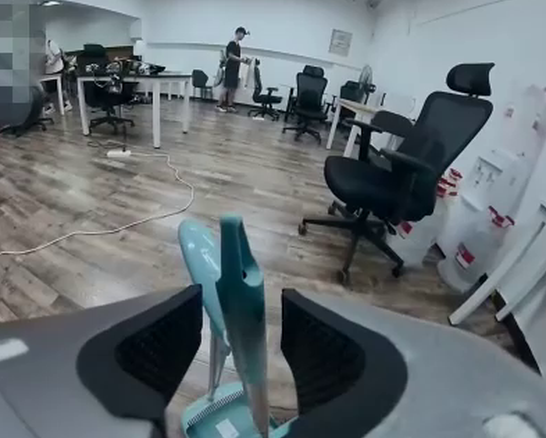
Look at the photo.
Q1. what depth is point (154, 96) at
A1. Roughly 1.60 meters.

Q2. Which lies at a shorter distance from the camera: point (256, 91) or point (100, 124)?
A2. Point (100, 124).

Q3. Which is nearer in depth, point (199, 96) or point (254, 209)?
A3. Point (254, 209).

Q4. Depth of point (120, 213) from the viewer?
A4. Roughly 1.09 meters.

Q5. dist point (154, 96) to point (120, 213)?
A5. Roughly 1.27 meters.

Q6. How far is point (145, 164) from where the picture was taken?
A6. Roughly 1.61 meters.

